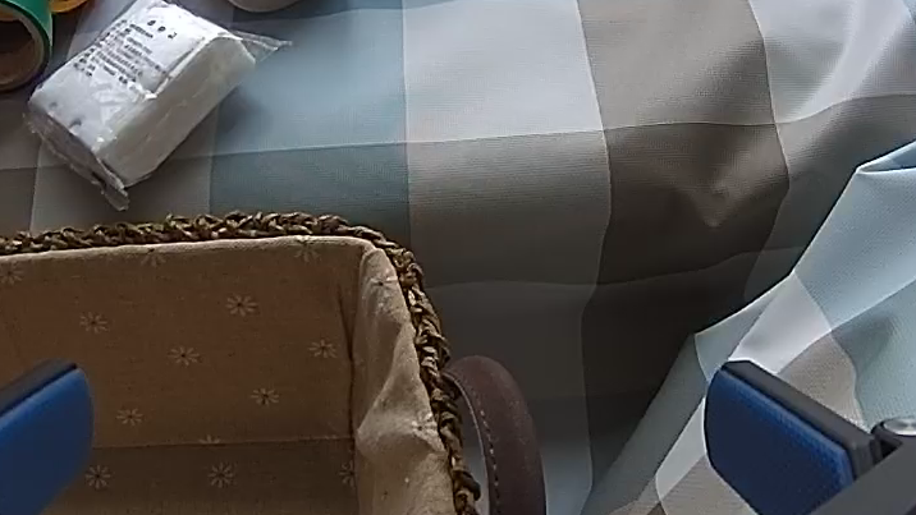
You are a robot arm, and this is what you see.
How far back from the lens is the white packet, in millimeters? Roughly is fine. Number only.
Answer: 287
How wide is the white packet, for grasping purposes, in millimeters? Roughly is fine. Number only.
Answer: 64
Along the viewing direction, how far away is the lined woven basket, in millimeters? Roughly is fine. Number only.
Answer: 318
